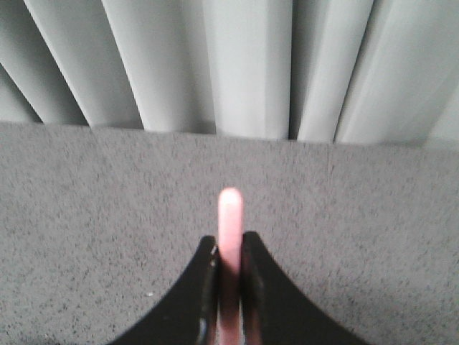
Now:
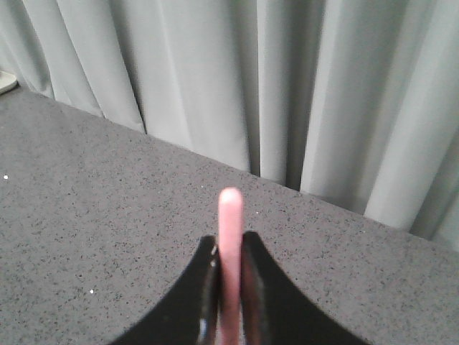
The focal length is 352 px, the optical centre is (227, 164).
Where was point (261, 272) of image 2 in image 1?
on the gripper
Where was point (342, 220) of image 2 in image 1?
[119, 139]
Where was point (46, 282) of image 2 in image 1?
out of view
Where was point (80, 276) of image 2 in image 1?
out of view
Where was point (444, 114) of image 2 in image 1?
[136, 13]
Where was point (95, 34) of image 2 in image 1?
out of view
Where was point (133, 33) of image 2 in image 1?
out of view
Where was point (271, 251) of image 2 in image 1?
[49, 189]
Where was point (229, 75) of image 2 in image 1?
out of view
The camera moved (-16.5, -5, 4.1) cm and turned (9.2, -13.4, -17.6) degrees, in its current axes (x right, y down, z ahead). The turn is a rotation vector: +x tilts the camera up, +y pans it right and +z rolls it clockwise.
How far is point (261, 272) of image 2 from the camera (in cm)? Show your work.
In image 1: it moves with the camera, so can't triangulate
Estimated depth ≈ 8.6 cm
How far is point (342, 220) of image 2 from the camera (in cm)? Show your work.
In image 1: (119, 139)
Lens distortion: small
With the camera's turn undone = (119, 139) rotated by (-9.2, 13.4, 17.6) degrees = (207, 177)
Shift in x = 207 − 342 = -135 px
Pixels from centre = 207 − 227 = -20 px
Depth = (focal length × move right − pixels from centre × move ahead) ÷ shift = (352 × (-16.5) − (-20) × 4.1) ÷ (-135) = (-5808 − (-82)) ÷ (-135) = -5726 ÷ (-135) = 42.4 cm
